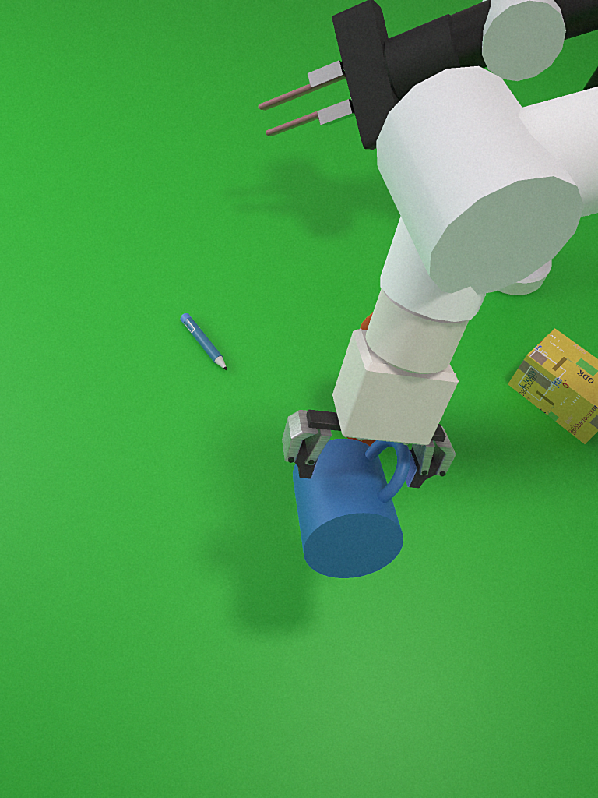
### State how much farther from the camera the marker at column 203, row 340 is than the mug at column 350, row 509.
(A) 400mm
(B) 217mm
(A)

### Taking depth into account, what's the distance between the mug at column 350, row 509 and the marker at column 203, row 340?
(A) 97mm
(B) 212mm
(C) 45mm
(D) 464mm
(D)

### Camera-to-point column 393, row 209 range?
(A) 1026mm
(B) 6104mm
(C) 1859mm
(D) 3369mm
(A)

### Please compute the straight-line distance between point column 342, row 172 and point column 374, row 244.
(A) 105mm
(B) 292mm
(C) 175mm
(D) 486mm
(C)

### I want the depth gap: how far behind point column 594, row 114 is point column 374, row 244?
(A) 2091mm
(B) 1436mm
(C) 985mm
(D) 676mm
(D)

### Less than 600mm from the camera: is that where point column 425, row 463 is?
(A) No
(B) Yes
(B)

